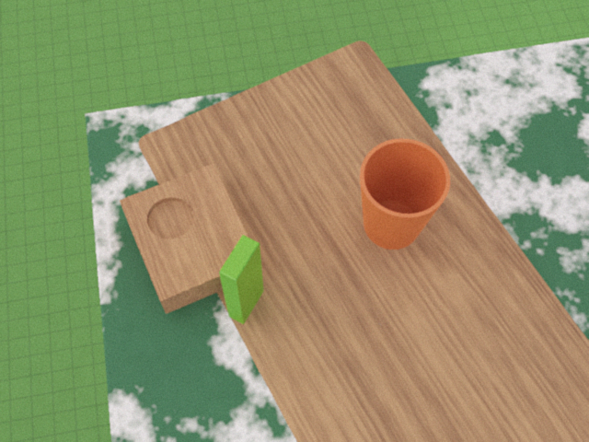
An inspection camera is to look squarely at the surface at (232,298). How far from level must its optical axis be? 0°.
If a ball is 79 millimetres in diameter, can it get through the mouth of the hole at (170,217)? No.
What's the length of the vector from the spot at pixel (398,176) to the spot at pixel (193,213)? 169 millimetres.
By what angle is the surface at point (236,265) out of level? 1°.
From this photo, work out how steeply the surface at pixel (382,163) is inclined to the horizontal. 83°.
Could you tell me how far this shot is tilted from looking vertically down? 26°.
